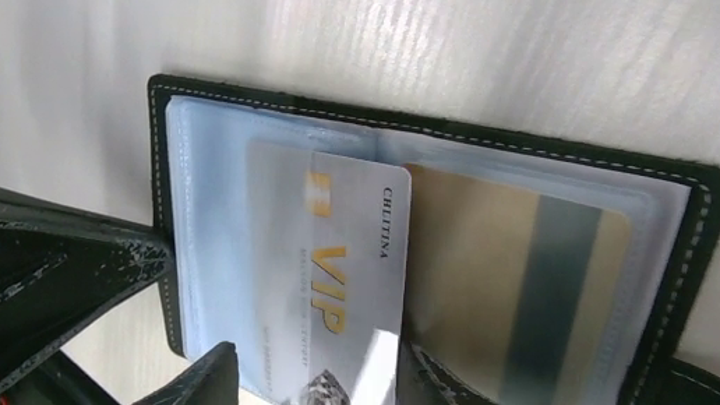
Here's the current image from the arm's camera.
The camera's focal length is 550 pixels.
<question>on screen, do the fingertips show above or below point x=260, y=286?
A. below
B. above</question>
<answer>A.</answer>
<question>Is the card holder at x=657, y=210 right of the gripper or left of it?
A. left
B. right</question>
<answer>B.</answer>
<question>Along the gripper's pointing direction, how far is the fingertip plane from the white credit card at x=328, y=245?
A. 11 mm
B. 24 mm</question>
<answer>B.</answer>
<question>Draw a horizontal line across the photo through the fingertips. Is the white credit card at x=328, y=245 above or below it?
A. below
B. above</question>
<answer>B.</answer>
